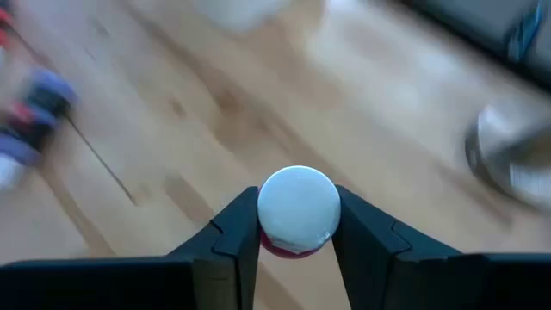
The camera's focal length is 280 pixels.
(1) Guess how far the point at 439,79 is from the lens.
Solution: 29.0 centimetres
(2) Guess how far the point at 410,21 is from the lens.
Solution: 32.5 centimetres
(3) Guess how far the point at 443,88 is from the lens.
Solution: 28.6 centimetres
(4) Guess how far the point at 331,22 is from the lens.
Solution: 32.2 centimetres
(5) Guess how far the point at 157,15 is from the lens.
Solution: 32.2 centimetres
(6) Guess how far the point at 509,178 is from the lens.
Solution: 22.8 centimetres
